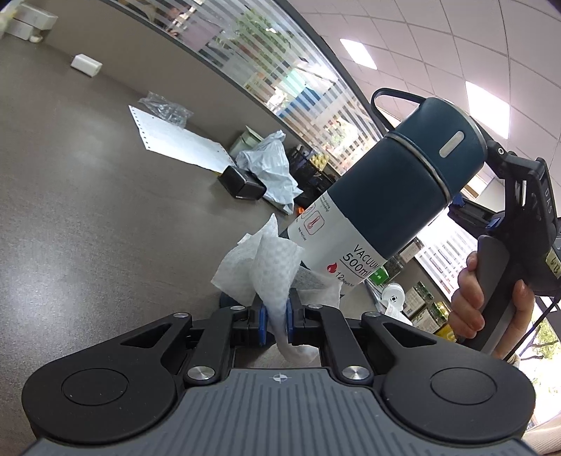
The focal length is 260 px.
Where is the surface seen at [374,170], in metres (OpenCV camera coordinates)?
(0.055, -0.038, 0.144)

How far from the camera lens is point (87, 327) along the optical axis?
0.101 metres

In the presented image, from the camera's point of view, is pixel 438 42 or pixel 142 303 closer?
pixel 142 303

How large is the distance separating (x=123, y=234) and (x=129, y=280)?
0.041m

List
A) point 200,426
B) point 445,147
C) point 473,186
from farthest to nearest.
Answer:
1. point 473,186
2. point 445,147
3. point 200,426

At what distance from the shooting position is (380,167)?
141 millimetres

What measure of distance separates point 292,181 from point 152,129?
292mm

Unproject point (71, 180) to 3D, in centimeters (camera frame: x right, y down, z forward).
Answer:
(-16.2, -4.2, 15.2)

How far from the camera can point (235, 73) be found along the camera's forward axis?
1.522ft

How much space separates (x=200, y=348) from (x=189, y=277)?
0.421 feet

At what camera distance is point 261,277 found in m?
0.122

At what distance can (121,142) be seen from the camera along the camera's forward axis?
244mm

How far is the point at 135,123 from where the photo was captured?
0.301m

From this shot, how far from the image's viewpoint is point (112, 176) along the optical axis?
0.197 meters

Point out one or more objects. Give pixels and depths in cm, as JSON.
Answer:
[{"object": "wipe", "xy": [270, 270], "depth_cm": 12.1}, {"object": "perforated sheet", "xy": [175, 143], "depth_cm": 35.7}, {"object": "crumpled bag", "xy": [270, 175], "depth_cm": 46.2}, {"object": "worktop", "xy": [69, 209], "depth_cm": 13.6}]

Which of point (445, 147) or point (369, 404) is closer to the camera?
point (369, 404)

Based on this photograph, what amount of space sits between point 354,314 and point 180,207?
30.1 centimetres

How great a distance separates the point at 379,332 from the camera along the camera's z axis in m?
0.078
